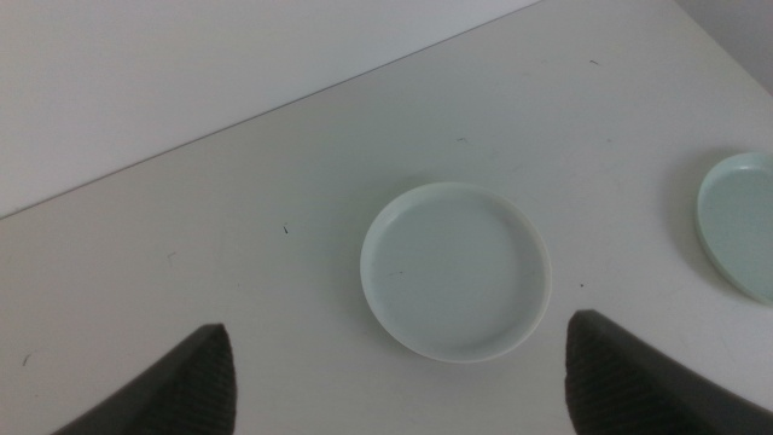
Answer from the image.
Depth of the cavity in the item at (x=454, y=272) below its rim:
1.5 cm
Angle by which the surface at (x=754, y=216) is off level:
3°
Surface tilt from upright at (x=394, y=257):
89°
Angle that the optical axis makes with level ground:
60°
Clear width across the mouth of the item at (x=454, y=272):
18.5 cm
